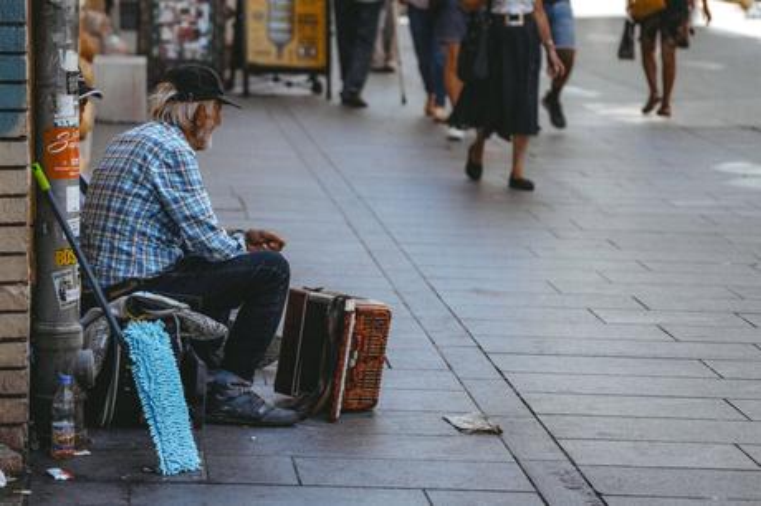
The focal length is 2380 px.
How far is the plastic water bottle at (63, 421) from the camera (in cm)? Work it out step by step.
Edge pixels: (63, 374), (63, 457)
Real span ≈ 27.3 cm
Span in the image = 457 - 374 = 83 px
Distance = focal length × real span / span in the image = 2380 × 27.3 / 83 = 782.8 cm
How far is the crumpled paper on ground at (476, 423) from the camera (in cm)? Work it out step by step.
Edge pixels: (446, 422), (498, 425)
Real span ≈ 18.9 cm
Span in the image = √((498 - 446)² + (425 - 422)²) = 52 px
Distance = focal length × real span / span in the image = 2380 × 18.9 / 52 = 865.0 cm
